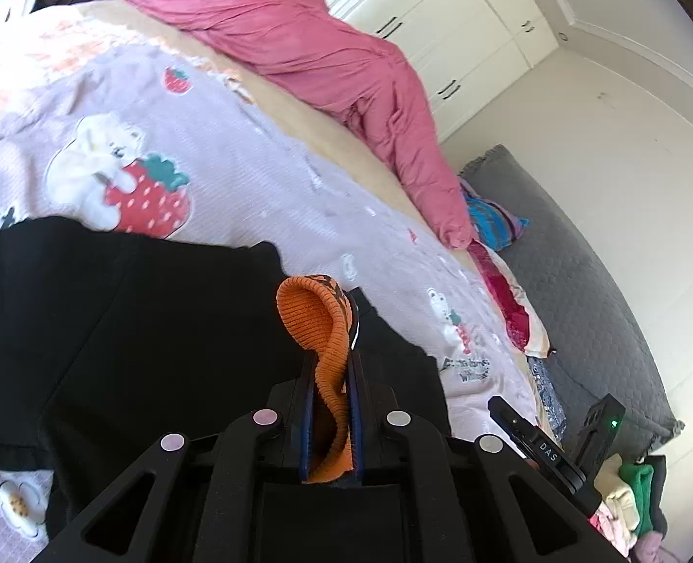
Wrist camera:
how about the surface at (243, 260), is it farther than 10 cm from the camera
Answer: yes
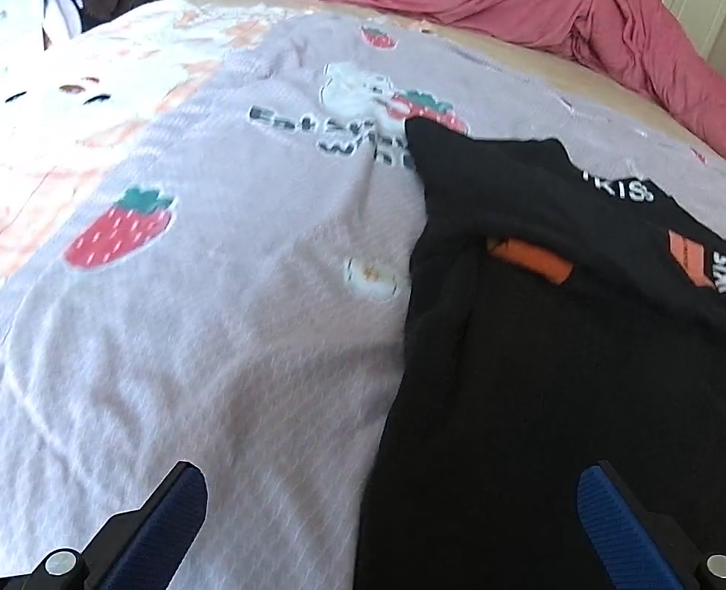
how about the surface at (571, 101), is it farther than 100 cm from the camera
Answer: no
